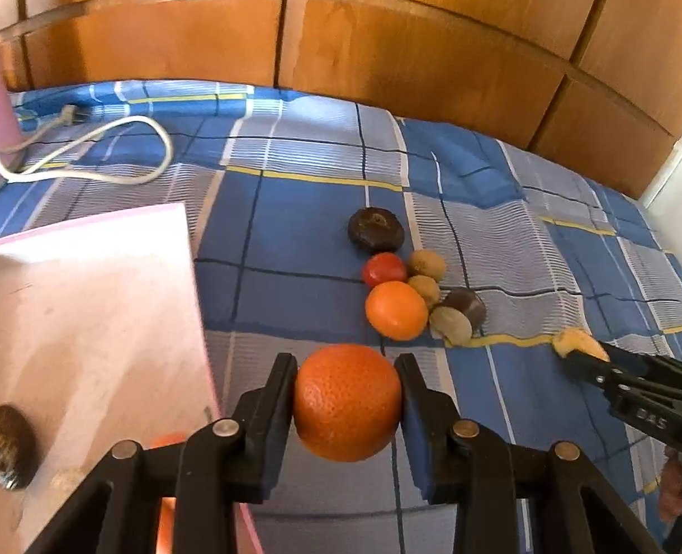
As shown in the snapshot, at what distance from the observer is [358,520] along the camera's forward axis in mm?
144

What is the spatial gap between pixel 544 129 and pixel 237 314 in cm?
51.1

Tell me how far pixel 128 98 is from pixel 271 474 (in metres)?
0.46

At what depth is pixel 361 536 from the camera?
0.452ft

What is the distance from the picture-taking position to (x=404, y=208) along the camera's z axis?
303mm

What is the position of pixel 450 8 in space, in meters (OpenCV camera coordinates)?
(0.129, -0.316, 0.298)

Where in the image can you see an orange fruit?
(165, 440)

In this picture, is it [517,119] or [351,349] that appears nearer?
[351,349]

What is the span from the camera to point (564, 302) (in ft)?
0.89

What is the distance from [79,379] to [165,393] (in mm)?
59

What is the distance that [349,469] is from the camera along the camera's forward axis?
0.16 m

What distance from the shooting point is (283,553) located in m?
0.13

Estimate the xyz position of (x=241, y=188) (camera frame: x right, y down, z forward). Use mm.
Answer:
(-85, -75, 279)

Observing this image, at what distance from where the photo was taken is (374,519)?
14.5cm

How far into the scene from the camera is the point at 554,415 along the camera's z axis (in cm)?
19.9

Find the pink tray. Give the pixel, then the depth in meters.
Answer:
[84,329], 0.170 meters

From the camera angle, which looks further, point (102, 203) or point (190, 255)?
point (102, 203)

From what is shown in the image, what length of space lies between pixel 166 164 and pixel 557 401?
1.247 ft

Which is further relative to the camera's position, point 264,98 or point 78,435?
point 264,98
